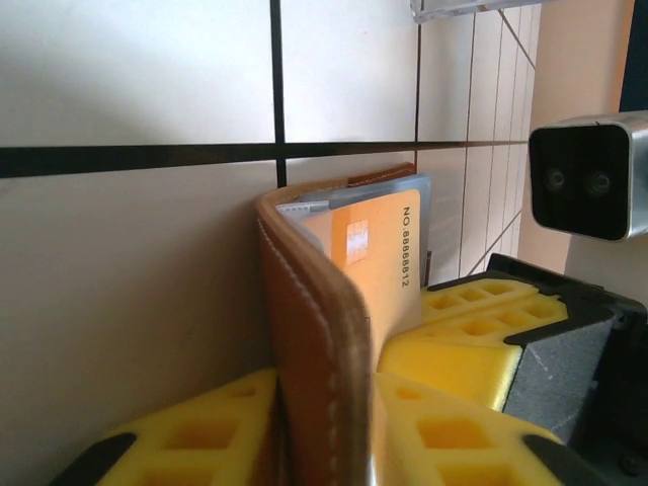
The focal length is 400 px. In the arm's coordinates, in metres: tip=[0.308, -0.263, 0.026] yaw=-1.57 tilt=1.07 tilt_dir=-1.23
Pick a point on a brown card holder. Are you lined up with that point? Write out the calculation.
Brown card holder: at (316, 308)
Where the gripper would land if lowered vertically: (263, 371)
Gap right in the picture ~ -0.024 m, after correcting for the viewing angle (in raw pixels, the point is right of the landing spot)
Gap up in the picture ~ 0.029 m
Picture right, in the arm's axes = (cos(yaw), sin(yaw)) = (cos(-1.57), sin(-1.57)) = (0.001, -1.000)
Picture up, in the arm's axes = (-sin(yaw), cos(yaw)) = (1.000, 0.001)
Move = gap right * picture right + gap up * picture up = -0.024 * (0.001, -1.000) + 0.029 * (1.000, 0.001) = (0.029, 0.024) m
New position = tip + move = (0.308, -0.263) + (0.029, 0.024) = (0.337, -0.239) m
Length of the move = sqrt(0.029**2 + 0.024**2) = 0.038 m
Lined up (within 0.02 m)? 0.038 >= 0.02, so no
